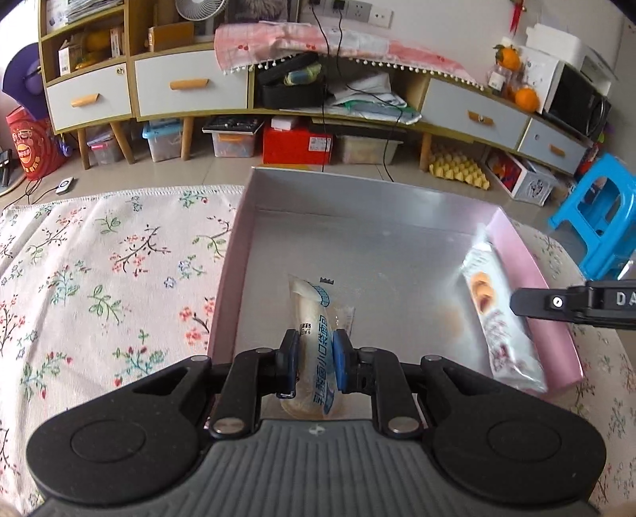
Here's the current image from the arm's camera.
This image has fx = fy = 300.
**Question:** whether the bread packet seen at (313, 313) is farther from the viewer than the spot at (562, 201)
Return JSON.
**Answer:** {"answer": false}

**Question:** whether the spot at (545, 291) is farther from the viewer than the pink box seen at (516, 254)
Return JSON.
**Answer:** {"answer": false}

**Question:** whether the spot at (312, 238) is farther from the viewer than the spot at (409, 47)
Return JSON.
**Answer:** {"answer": false}

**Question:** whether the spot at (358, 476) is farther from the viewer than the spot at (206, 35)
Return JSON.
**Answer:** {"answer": false}

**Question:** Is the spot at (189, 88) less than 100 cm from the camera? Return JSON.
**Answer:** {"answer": true}

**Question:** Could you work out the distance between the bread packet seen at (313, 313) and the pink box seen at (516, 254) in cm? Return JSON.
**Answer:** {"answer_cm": 21.4}

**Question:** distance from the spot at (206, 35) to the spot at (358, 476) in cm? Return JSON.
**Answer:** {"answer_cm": 104.2}

